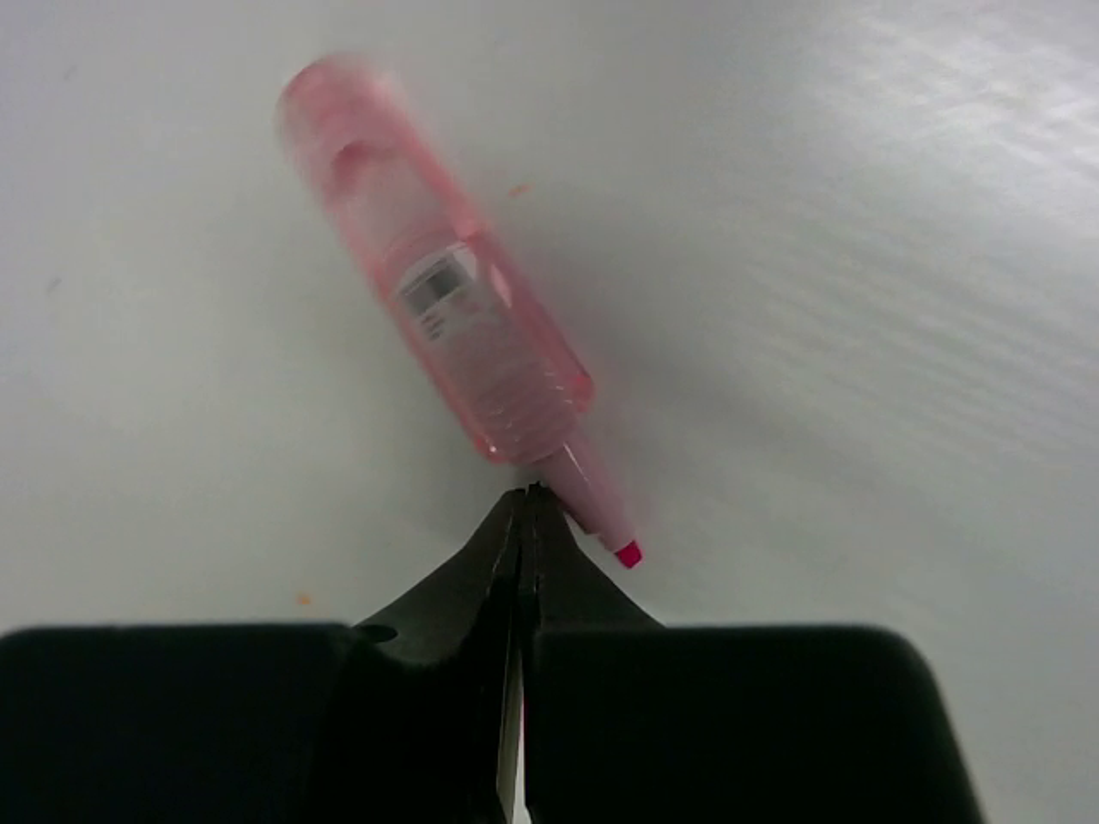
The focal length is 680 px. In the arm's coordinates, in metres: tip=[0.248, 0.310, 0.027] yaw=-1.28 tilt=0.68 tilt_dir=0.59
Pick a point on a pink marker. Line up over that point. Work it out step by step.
Pink marker: at (438, 309)
Spot straight below the gripper: (531, 501)
Offset right in the picture ~ -0.015 m
Offset up in the picture ~ 0.044 m
Picture right, in the arm's axes = (cos(yaw), sin(yaw)) = (cos(-1.28), sin(-1.28)) = (0.287, -0.958)
Picture up, in the arm's axes = (-sin(yaw), cos(yaw)) = (0.958, 0.287)
Move = offset right * picture right + offset up * picture up = -0.015 * (0.287, -0.958) + 0.044 * (0.958, 0.287) = (0.038, 0.027) m
New position = tip + move = (0.248, 0.310) + (0.038, 0.027) = (0.286, 0.337) m
Distance to move = sqrt(0.038**2 + 0.027**2) = 0.047 m
Lined up already (within 0.02 m)? 0.047 >= 0.02, so no
